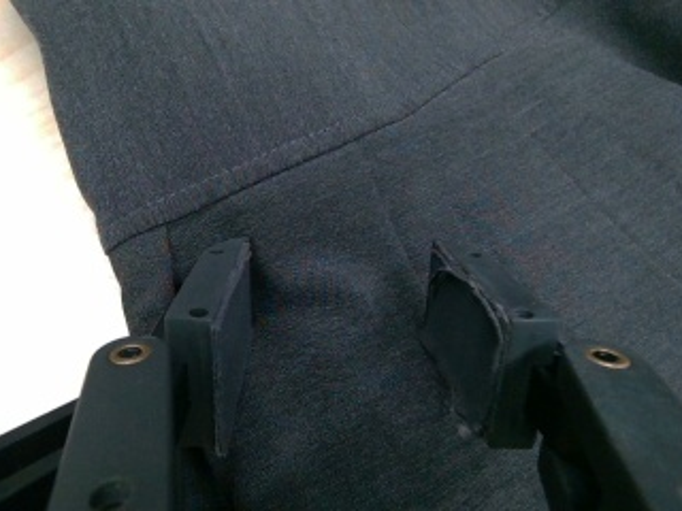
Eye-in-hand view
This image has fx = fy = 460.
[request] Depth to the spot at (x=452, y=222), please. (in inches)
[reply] 5.1 in
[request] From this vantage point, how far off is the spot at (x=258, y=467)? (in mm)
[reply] 86 mm
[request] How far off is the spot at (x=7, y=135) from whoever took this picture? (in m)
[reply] 0.124 m
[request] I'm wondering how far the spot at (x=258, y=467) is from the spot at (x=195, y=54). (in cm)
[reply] 11.7 cm
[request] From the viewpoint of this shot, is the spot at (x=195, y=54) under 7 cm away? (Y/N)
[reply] N
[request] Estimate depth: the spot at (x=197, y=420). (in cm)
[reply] 7.3 cm
